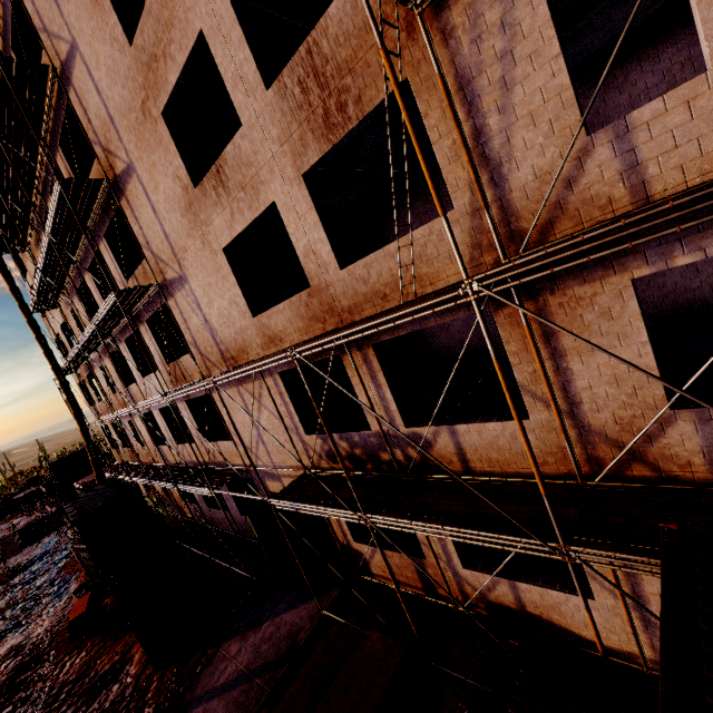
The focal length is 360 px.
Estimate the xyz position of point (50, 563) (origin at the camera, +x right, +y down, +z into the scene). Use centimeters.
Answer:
(-2272, 1535, 2648)

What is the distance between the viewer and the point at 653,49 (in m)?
9.32

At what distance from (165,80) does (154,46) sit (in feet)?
2.55

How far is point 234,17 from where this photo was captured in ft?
24.2

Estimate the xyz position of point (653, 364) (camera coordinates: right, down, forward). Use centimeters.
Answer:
(426, 12, 511)

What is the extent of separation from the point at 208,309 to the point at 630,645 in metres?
13.7

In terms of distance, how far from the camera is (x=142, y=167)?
11648 mm

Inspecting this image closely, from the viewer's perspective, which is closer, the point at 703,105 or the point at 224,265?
the point at 703,105

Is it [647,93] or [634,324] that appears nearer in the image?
[634,324]

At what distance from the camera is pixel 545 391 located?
619 centimetres

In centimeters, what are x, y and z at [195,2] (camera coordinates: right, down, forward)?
(-356, -781, 788)

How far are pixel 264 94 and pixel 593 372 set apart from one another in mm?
8403

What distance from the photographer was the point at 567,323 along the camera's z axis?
5.60 m

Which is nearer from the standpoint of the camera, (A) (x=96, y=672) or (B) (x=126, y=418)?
(A) (x=96, y=672)

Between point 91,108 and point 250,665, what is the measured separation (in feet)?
61.5

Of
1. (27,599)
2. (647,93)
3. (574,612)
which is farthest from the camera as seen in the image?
(27,599)

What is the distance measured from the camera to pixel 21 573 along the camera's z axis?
27344mm

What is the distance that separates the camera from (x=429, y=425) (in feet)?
25.6

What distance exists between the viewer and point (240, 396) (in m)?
13.1

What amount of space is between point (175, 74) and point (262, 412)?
389 inches

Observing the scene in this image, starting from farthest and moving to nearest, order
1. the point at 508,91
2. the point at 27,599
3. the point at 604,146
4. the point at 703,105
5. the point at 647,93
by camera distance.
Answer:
1. the point at 27,599
2. the point at 647,93
3. the point at 508,91
4. the point at 604,146
5. the point at 703,105

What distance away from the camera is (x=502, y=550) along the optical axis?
1040 cm

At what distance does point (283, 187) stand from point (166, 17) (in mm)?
5164
